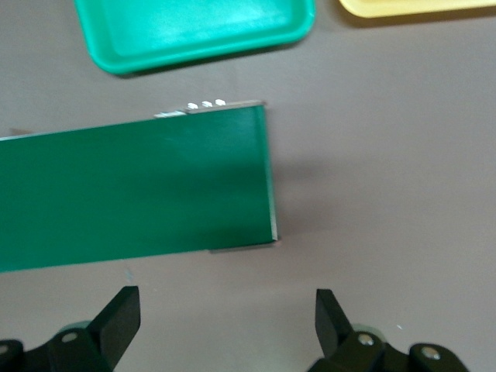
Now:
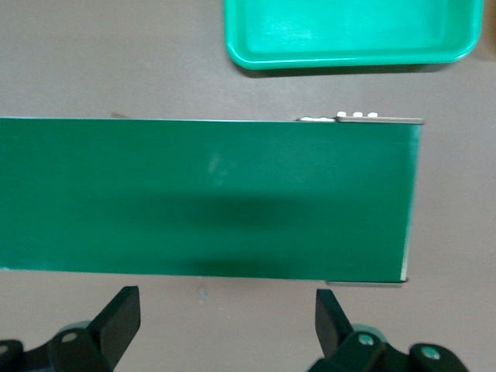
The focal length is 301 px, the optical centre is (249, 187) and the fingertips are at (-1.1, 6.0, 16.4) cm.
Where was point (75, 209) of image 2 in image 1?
out of view
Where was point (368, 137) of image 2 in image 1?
[217, 123]
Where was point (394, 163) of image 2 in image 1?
[245, 142]
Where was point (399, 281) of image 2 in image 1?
[272, 241]
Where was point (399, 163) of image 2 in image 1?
[249, 141]
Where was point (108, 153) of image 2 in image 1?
out of view
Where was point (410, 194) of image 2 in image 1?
[265, 166]
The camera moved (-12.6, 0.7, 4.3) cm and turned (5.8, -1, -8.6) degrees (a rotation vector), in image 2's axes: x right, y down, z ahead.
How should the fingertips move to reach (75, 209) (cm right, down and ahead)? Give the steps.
Same point in image 1: out of view, so can't triangulate
Depth by eye ≈ 28.4 cm
Right of the camera ≈ -16.6 cm
Down from the camera ≈ 2.1 cm
From the fingertips = (right, down, depth) − fingertips = (-16.6, 2.1, 28.4) − (-1.1, 6.0, 16.4) = (-15.5, -3.9, 12.0) cm
If I closed now, would that point be between the fingertips? no
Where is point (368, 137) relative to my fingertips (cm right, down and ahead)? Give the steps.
Same point in image 1: (217, 123)
Lens distortion: small
With the camera's turn undone = (217, 123) rotated by (-5.8, 1, 8.6) degrees = (230, 151)
Disparity in x = 230 − 368 = -138 px
Pixels from centre = 230 − 249 = -19 px
Depth = (focal length × move right − pixels from centre × move ahead) / disparity = (301 × (-12.6) − (-19) × 4.3) / (-138) = (-3792.6 − (-81.7)) / (-138) = -3710.9 / (-138) = 26.9 cm
Right of the camera = (x − centre x) × depth / focal length = (368 − 249) × 26.9 / 301 = 10.6 cm
Down from the camera = (y − centre y) × depth / focal length = (137 − 187) × 26.9 / 301 = -4.5 cm
From the fingertips = (right, down, depth) − fingertips = (10.6, -4.5, 26.9) − (-1.1, 6.0, 16.4) = (11.7, -10.5, 10.5) cm
If I closed now, would that point be between the fingertips? no
